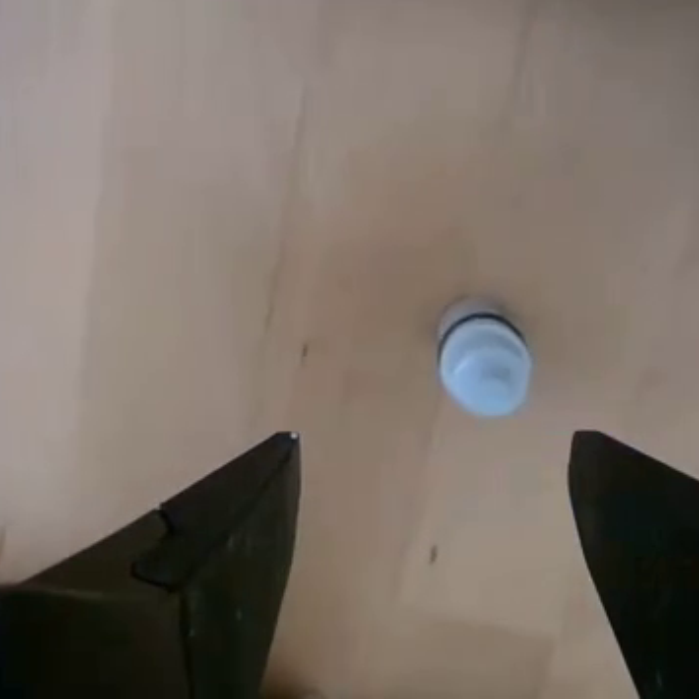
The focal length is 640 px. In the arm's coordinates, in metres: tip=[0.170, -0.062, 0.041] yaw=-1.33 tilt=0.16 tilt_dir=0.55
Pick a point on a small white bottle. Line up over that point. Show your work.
Small white bottle: at (483, 359)
Spot straight below the gripper: (409, 382)
Gap right in the picture ≈ 0.013 m
Gap up in the picture ≈ 0.015 m
Picture right, in the arm's axes = (cos(yaw), sin(yaw)) = (cos(-1.33), sin(-1.33)) = (0.238, -0.971)
Picture up, in the arm's axes = (-sin(yaw), cos(yaw)) = (0.971, 0.238)
Move = gap right · picture right + gap up · picture up = 0.013 · (0.238, -0.971) + 0.015 · (0.971, 0.238) = (0.018, -0.009) m
New position = tip + move = (0.170, -0.062) + (0.018, -0.009) = (0.188, -0.071) m
Length of the move = √(0.018² + (-0.009)²) = 0.02012 m
Lined up to begin with (within 0.02 m)? 0.02012 ≥ 0.02, so no
